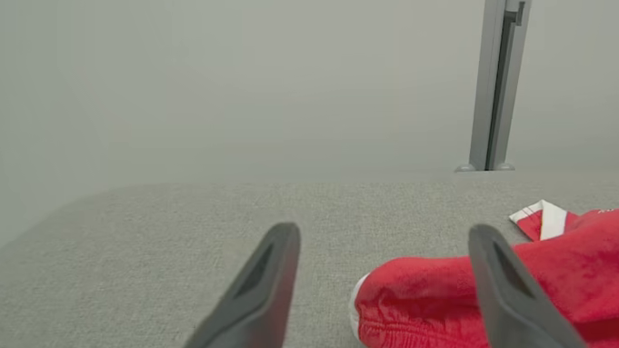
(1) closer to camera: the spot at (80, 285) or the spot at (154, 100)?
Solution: The spot at (80, 285) is the nearer one.
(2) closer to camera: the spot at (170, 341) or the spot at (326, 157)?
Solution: The spot at (170, 341) is the nearer one.
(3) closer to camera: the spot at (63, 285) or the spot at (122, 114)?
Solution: The spot at (63, 285) is the nearer one.
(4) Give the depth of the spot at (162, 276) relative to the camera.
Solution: That's 33.7 centimeters.
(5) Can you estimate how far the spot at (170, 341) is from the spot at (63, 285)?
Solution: They're about 11.9 centimeters apart.
